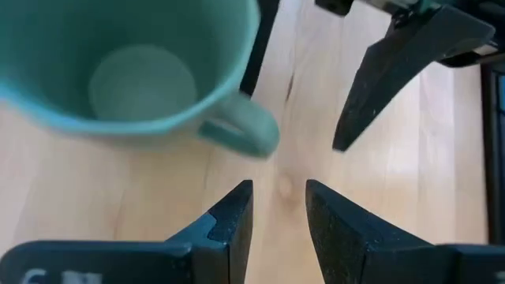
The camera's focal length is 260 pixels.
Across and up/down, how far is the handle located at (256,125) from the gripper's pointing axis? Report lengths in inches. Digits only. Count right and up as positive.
[-0.4, 1.0]
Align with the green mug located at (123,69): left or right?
left
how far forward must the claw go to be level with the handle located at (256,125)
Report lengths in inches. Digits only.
0.3
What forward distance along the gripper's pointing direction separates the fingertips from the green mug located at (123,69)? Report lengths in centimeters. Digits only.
7.5
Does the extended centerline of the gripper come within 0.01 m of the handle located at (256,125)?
No
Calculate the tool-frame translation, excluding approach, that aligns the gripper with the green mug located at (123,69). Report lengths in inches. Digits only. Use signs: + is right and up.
[-3.8, 1.8]
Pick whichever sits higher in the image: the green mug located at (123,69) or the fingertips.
The green mug located at (123,69)
